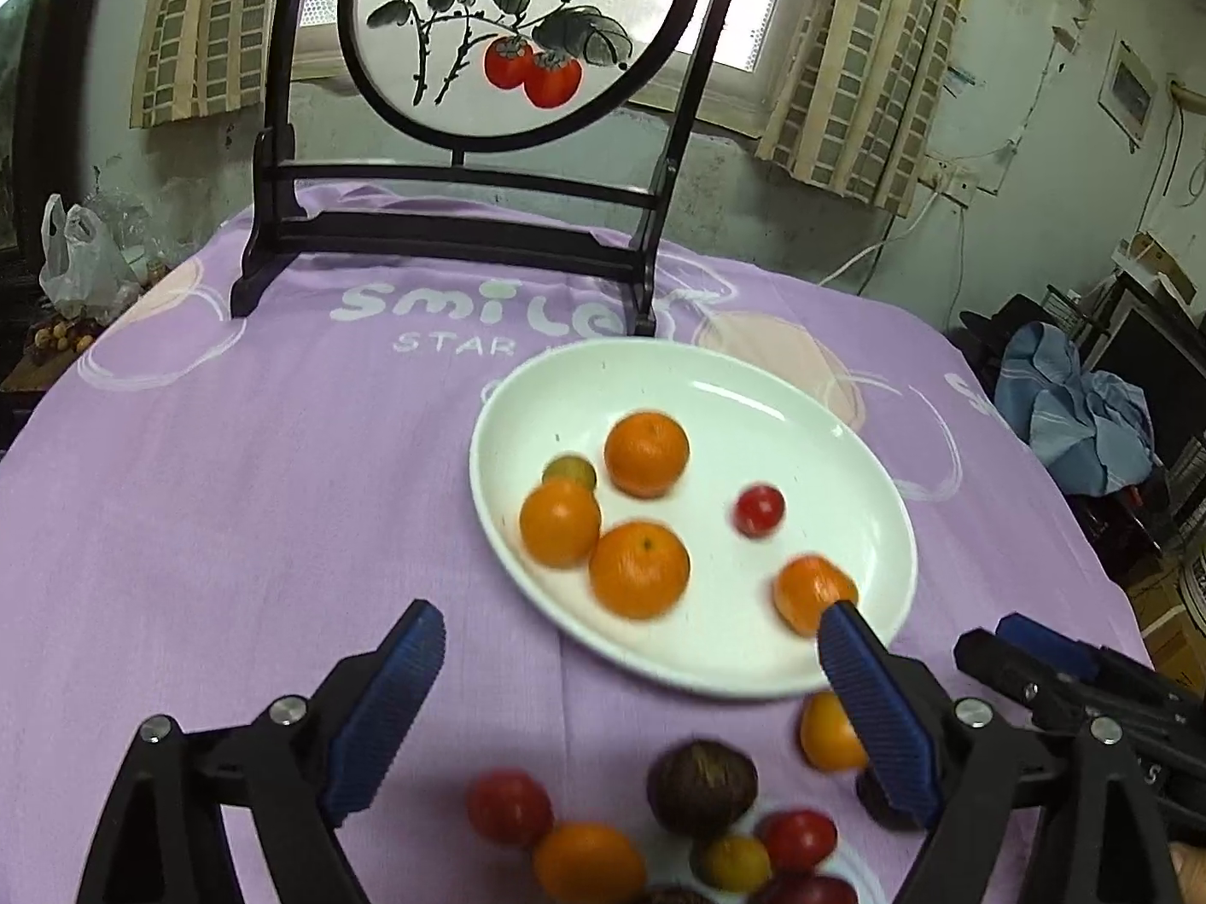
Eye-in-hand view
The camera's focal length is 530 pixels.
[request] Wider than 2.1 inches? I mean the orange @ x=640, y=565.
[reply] No
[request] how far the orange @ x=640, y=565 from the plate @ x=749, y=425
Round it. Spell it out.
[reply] Seven inches
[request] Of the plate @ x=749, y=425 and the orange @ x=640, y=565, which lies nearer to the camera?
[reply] The orange
